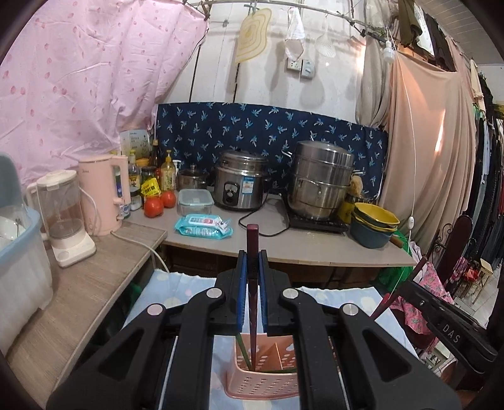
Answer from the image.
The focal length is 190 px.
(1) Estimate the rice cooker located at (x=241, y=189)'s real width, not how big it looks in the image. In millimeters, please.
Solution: 219
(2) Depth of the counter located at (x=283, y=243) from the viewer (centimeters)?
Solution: 69.5
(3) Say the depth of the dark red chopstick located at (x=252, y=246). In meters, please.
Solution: 0.117
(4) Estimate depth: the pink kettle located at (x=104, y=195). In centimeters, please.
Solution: 46.4
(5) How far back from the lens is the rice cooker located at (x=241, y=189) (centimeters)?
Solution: 84.6
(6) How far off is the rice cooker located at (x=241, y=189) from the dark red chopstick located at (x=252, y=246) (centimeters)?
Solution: 73.7
